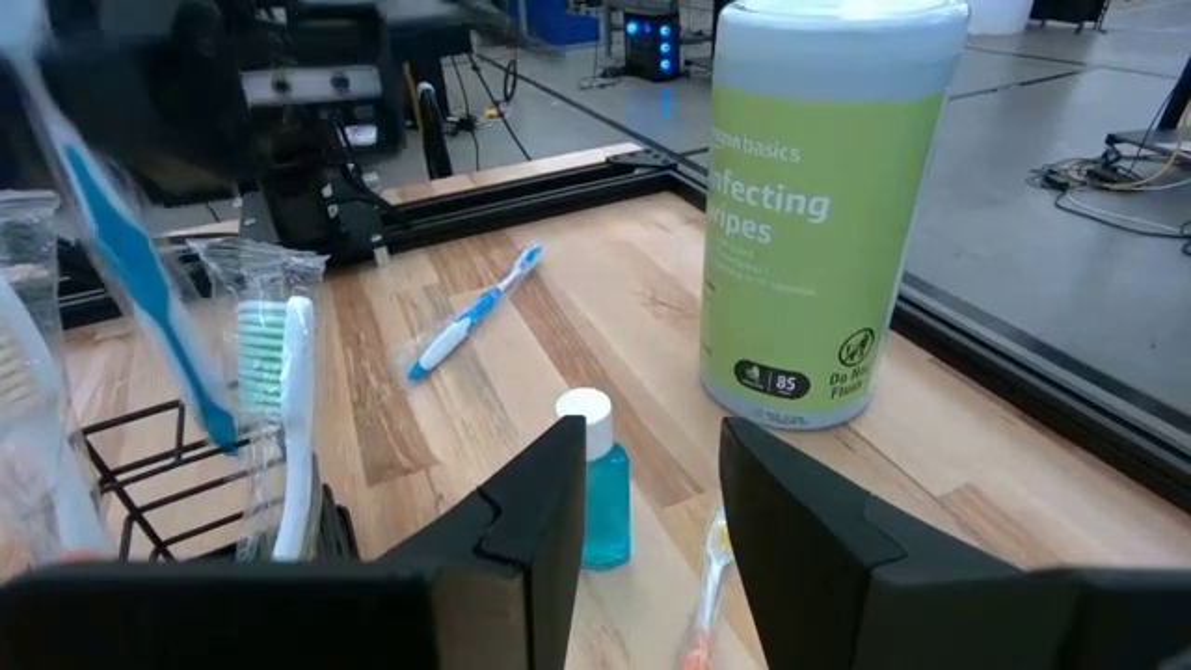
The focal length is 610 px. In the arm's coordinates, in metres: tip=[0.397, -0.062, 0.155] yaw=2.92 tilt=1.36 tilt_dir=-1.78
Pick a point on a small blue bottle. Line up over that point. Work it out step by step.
Small blue bottle: at (609, 486)
Spot straight below the gripper: below the image
Error right in the image ≈ -0.013 m
Error up in the image ≈ 0.098 m
Image right, in the arm's axes = (cos(yaw), sin(yaw)) = (cos(2.92), sin(2.92)) = (-0.976, 0.220)
Image up, in the arm's axes = (-sin(yaw), cos(yaw)) = (-0.220, -0.976)
Move = error right × image right + error up × image up = -0.013 × (-0.976, 0.220) + 0.098 × (-0.220, -0.976) = (-0.009, -0.099) m
New position = tip + move = (0.397, -0.062) + (-0.009, -0.099) = (0.388, -0.161) m
Distance to move = √((-0.009)² + (-0.099)²) = 0.099 m
Lined up before moving (within 0.02 m)? 0.099 ≥ 0.02, so no
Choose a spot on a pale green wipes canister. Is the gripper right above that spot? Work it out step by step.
Pale green wipes canister: at (832, 66)
Spot straight below the gripper: below the image
Error right in the image ≈ 0.086 m
Error up in the image ≈ 0.177 m
Image right, in the arm's axes = (cos(yaw), sin(yaw)) = (cos(2.92), sin(2.92)) = (-0.976, 0.220)
Image up, in the arm's axes = (-sin(yaw), cos(yaw)) = (-0.220, -0.976)
Move = error right × image right + error up × image up = 0.086 × (-0.976, 0.220) + 0.177 × (-0.220, -0.976) = (-0.123, -0.154) m
New position = tip + move = (0.397, -0.062) + (-0.123, -0.154) = (0.274, -0.216) m
Distance to move = √((-0.123)² + (-0.154)²) = 0.197 m
Lined up (within 0.02 m)? 0.197 ≥ 0.02, so no
